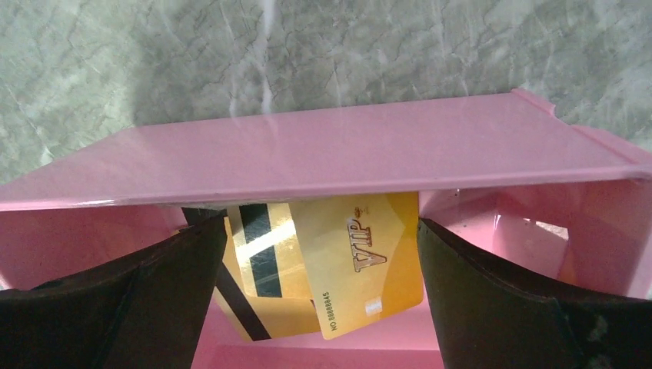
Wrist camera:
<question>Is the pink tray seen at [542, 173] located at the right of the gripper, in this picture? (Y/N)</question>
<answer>Y</answer>
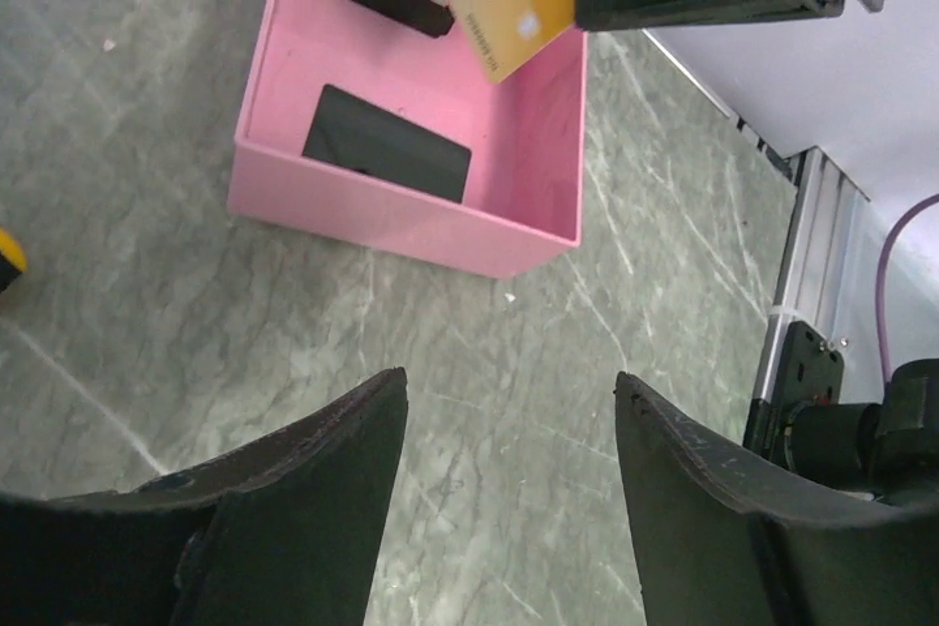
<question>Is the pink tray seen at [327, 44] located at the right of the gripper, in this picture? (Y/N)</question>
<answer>N</answer>
